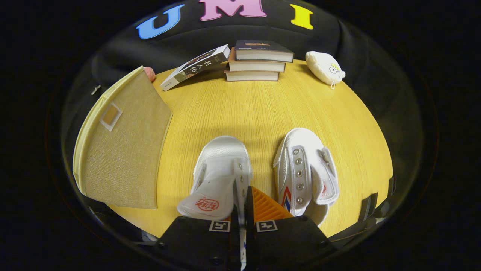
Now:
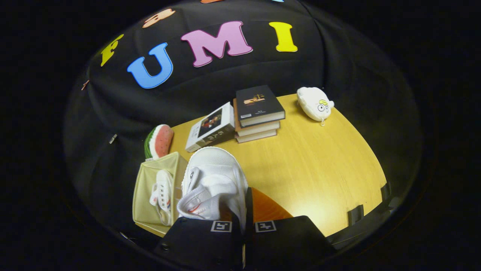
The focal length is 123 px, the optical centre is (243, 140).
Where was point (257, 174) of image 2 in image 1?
[244, 119]
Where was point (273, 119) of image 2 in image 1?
[276, 60]
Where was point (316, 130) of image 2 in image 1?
[326, 92]
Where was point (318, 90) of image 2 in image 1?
[330, 56]
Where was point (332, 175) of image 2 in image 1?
[347, 141]
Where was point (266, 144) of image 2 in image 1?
[263, 89]
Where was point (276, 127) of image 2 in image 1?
[280, 69]
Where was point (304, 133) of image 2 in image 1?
[312, 89]
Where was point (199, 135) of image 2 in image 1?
[181, 69]
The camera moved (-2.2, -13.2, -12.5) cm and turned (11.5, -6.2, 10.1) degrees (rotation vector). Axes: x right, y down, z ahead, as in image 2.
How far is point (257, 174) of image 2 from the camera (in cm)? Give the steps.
Same point in image 1: (244, 119)
Lens distortion: too large to triangulate
Depth ≈ 39.3 cm
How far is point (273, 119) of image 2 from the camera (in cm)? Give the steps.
Same point in image 1: (276, 60)
Lens distortion: too large to triangulate
Depth ≈ 43.3 cm
